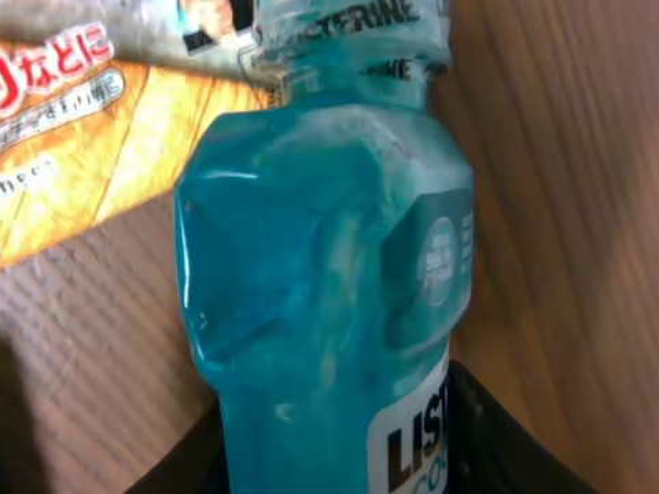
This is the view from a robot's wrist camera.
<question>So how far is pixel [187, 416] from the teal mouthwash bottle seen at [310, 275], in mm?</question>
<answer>about 68 millimeters</answer>
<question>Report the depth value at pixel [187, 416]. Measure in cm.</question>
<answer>about 10.7 centimeters</answer>
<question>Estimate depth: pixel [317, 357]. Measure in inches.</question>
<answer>about 2.4 inches</answer>
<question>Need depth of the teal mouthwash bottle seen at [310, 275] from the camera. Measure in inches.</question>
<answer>about 2.3 inches</answer>
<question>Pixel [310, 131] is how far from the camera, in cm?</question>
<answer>about 6.2 centimeters</answer>
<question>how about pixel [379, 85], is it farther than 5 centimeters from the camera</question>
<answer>yes</answer>
